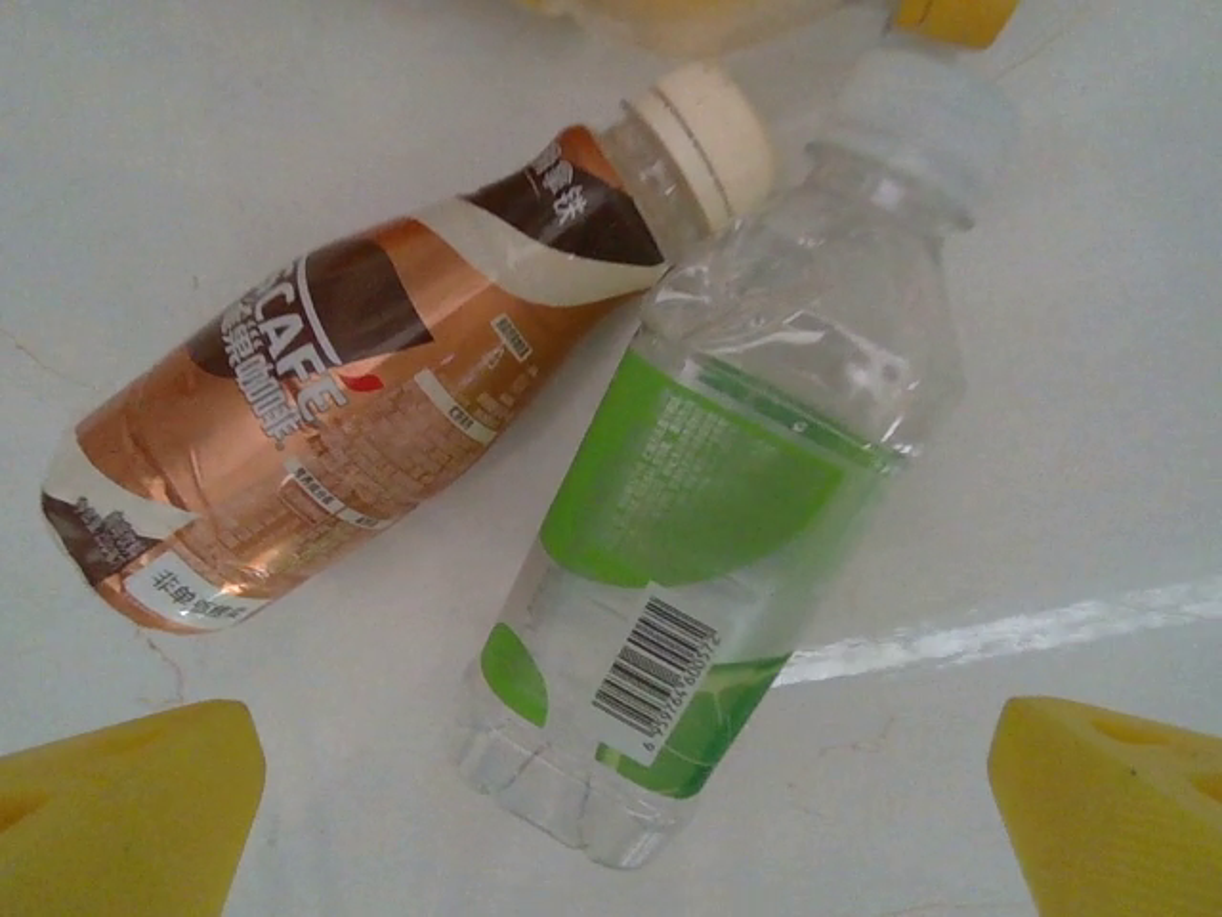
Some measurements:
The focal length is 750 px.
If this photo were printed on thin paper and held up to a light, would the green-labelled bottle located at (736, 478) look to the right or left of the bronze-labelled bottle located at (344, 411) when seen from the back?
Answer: left
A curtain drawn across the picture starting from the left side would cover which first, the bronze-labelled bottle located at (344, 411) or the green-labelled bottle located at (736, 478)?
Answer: the bronze-labelled bottle
